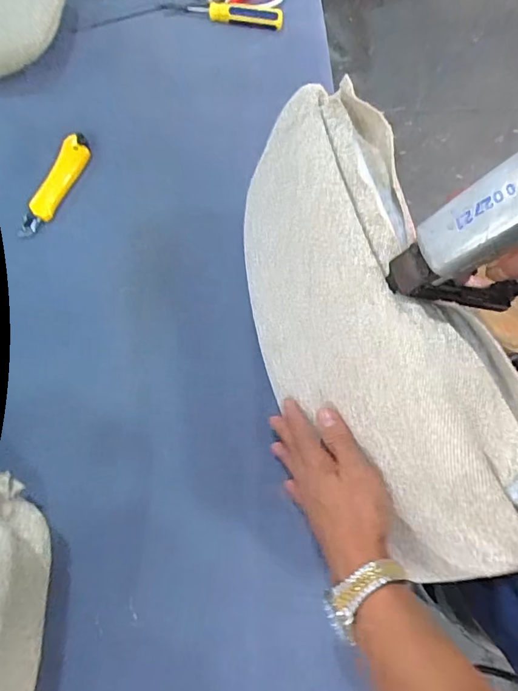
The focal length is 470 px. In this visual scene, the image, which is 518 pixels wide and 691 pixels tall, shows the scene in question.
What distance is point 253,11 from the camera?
29.15 inches

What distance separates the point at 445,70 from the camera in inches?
65.93

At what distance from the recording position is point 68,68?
0.677 meters

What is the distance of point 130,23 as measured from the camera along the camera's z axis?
2.393ft

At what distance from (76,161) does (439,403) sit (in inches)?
22.06

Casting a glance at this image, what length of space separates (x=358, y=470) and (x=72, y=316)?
39.2 cm

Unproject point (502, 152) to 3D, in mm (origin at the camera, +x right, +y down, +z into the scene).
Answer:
(863, -685, 1666)

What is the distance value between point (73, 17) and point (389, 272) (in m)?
0.743

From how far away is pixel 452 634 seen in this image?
46.8cm

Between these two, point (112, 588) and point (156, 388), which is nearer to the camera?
point (112, 588)

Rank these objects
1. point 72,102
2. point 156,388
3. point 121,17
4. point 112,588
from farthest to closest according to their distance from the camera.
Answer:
1. point 121,17
2. point 72,102
3. point 156,388
4. point 112,588

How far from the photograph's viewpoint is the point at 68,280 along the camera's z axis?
58.6 cm

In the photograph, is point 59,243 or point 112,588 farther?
point 59,243

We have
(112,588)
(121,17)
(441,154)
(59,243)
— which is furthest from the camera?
(441,154)

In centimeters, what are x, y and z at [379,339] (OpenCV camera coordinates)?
(8.9, -0.4, 34.7)

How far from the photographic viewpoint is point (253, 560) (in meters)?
0.460

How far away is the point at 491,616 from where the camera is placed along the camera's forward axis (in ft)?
1.176

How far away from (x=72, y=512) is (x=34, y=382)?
15.9 centimetres

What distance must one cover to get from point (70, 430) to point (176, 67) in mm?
563

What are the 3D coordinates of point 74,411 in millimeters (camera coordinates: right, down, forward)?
(-206, 74, 525)

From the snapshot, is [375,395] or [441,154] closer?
[375,395]

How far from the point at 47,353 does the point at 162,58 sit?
487mm

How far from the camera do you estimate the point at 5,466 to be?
0.486 metres
